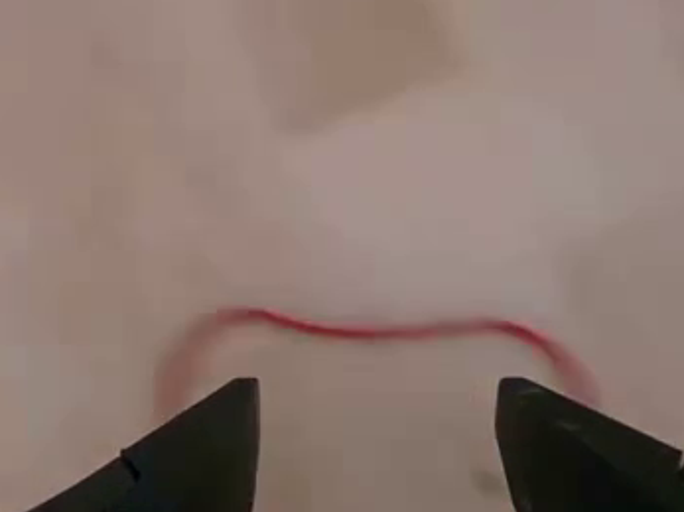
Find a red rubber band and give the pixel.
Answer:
(361, 329)

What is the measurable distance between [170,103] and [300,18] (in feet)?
0.126

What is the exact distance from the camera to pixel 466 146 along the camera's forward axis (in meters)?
0.153

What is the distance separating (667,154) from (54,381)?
5.96 inches

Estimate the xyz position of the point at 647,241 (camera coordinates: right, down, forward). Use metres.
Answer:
(0.068, -0.003, 0.146)

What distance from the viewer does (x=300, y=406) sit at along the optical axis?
0.466 ft

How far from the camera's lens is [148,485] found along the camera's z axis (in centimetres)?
6.5

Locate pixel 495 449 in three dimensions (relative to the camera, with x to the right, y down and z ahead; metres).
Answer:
(0.033, 0.042, 0.138)

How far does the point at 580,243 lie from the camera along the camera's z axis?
0.481 ft

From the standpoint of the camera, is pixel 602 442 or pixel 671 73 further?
pixel 671 73

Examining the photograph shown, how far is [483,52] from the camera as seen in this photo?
0.157 meters

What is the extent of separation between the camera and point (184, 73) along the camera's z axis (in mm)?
160

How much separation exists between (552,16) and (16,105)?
0.135 m

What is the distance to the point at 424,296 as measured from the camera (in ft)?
0.479

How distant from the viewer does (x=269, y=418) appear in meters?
0.142

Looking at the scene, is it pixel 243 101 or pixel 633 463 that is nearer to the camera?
pixel 633 463
